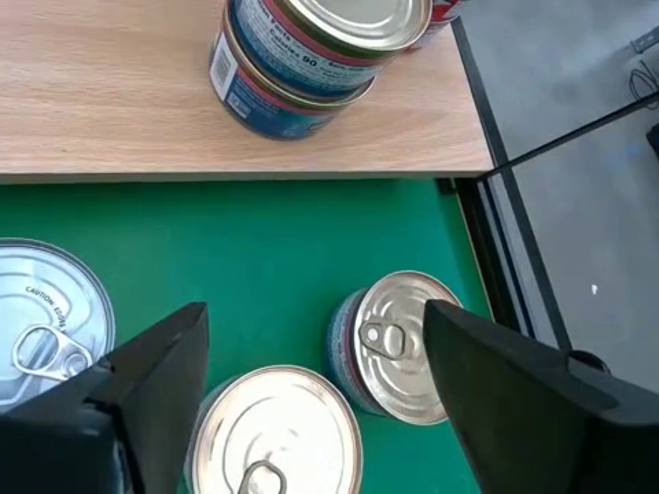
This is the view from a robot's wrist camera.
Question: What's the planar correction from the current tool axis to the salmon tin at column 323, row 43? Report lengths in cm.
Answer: right 1.1 cm; up 7.0 cm

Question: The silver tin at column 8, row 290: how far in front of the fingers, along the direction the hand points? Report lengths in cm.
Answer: ~8.0 cm

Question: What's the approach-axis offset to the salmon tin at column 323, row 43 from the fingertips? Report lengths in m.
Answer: ~0.108 m

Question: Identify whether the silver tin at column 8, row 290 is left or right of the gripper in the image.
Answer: left

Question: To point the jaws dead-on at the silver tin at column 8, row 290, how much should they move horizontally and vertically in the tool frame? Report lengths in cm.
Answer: left 12.7 cm; down 3.1 cm

